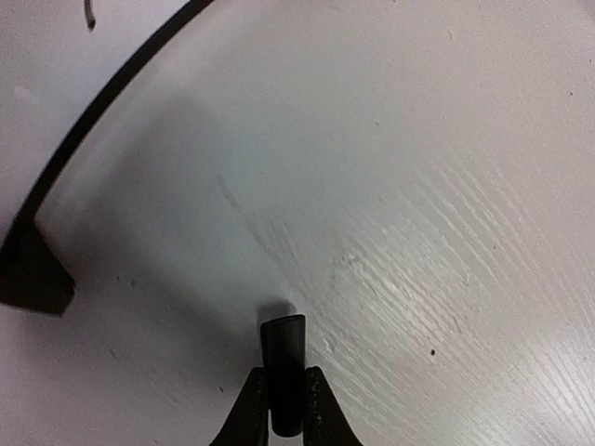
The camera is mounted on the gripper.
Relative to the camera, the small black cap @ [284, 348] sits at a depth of 0.093 m.
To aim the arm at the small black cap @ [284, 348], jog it 0.002 m to the left and 0.010 m up.
